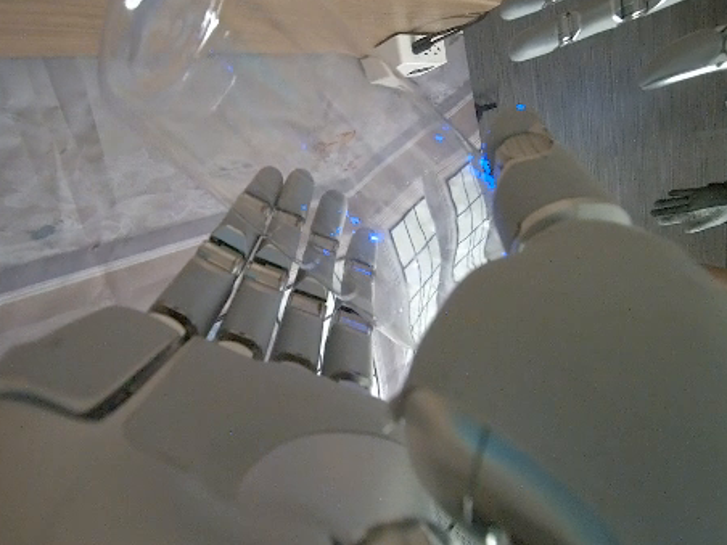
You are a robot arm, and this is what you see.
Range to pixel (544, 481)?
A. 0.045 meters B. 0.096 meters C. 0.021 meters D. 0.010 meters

A

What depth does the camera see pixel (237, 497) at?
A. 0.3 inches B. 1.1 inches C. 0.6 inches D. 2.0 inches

D

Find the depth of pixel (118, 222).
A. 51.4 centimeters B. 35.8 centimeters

B

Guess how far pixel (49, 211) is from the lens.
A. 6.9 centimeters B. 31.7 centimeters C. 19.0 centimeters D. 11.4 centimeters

B

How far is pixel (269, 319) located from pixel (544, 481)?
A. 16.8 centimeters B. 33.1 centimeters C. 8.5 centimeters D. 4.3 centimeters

C

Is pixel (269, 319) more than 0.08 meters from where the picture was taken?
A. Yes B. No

A

